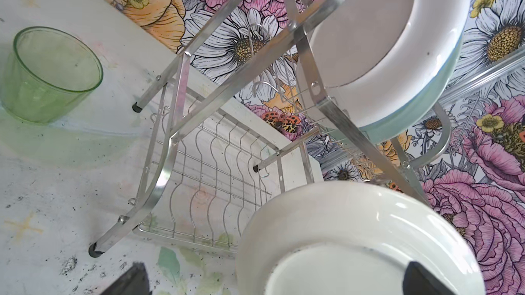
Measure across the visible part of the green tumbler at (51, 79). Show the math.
Real size ≈ 10.7 cm
Opposite edges: (38, 123), (66, 33)
Size in pixels = √((66 − 38)² + (123 − 33)²) = 94 px
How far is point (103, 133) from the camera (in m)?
0.39
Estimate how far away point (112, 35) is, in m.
0.49
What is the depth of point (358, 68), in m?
0.26
